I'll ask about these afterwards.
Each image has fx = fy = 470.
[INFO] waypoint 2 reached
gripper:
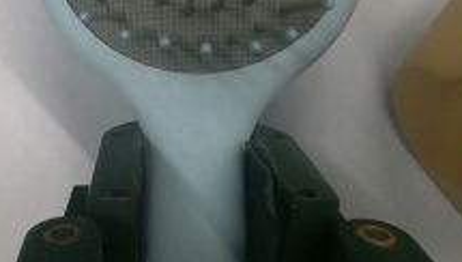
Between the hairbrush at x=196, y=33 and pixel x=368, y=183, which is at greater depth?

pixel x=368, y=183

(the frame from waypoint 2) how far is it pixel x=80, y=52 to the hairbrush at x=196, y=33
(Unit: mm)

about 23 mm

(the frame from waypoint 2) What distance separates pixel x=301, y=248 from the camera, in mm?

about 77 mm

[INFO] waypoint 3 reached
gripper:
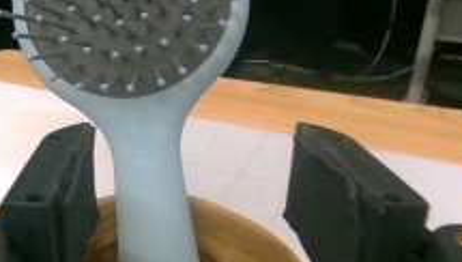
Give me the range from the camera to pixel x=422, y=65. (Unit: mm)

about 1516 mm

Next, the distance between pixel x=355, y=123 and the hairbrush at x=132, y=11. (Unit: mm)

about 279 mm

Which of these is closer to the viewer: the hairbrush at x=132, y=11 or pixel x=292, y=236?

the hairbrush at x=132, y=11

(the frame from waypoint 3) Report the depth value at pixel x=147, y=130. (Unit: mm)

about 95 mm

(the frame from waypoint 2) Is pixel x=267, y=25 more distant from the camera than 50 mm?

yes

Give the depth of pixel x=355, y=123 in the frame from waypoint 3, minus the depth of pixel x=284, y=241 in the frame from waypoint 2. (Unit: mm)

272 mm

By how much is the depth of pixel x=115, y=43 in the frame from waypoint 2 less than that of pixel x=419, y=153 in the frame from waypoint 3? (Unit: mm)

229 mm

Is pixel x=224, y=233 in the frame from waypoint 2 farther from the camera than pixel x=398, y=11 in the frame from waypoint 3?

no

